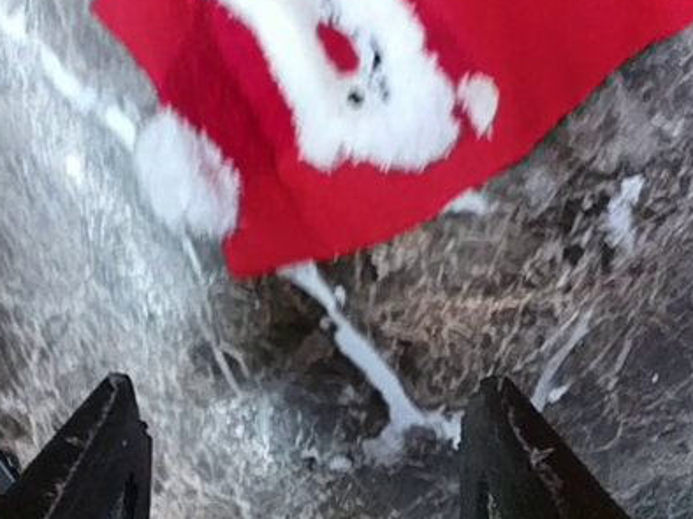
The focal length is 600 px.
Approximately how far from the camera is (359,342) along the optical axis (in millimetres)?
140

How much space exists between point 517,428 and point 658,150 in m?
0.10

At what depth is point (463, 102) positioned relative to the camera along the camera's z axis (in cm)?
12.2

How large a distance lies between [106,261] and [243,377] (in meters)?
0.04

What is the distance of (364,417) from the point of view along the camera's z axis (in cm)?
14.4

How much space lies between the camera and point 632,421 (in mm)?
151

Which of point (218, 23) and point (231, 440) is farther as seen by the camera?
point (231, 440)

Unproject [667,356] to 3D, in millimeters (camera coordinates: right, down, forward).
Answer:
(88, 28, 149)

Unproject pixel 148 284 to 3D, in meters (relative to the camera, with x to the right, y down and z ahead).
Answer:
(-0.045, 0.006, 0.133)

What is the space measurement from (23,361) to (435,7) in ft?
0.42

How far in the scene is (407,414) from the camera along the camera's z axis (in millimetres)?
144

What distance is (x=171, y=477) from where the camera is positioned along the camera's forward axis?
0.470ft

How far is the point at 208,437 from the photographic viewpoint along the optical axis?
0.14 m

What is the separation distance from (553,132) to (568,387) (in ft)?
0.21

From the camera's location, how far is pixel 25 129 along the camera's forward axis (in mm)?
123

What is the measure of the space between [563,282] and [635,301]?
23 millimetres

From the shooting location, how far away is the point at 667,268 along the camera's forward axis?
14.3 centimetres

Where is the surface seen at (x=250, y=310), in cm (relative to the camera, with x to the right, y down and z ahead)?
(-2.2, 1.2, 13.6)

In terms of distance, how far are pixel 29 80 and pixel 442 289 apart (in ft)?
0.35

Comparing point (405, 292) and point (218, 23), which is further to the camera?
point (405, 292)
